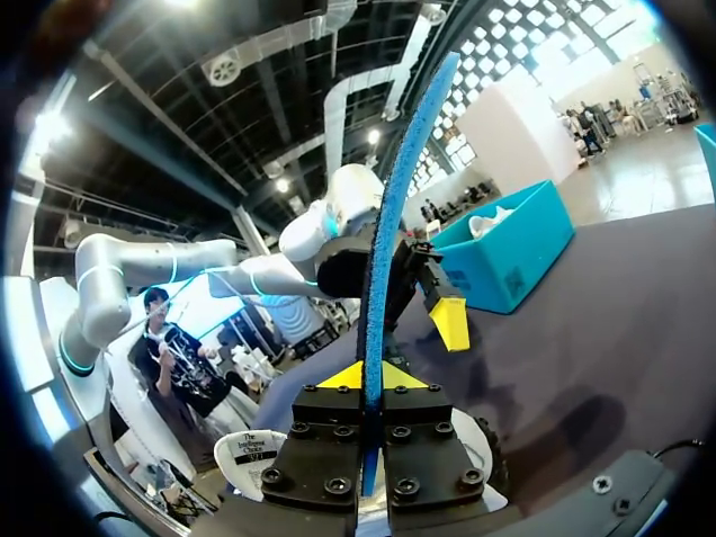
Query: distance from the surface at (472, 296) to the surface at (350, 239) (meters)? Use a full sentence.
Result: The vector from the surface at (472, 296) to the surface at (350, 239) has a length of 0.31m.
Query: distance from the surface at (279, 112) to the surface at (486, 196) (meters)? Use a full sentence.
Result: The vector from the surface at (279, 112) to the surface at (486, 196) has a length of 5.91m.
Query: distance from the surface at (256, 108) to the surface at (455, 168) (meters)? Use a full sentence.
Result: The vector from the surface at (256, 108) to the surface at (455, 168) has a length of 5.83m.
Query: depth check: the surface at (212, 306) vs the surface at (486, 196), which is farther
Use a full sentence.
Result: Looking at the surface at (212, 306) and the surface at (486, 196), the one further back is the surface at (486, 196).
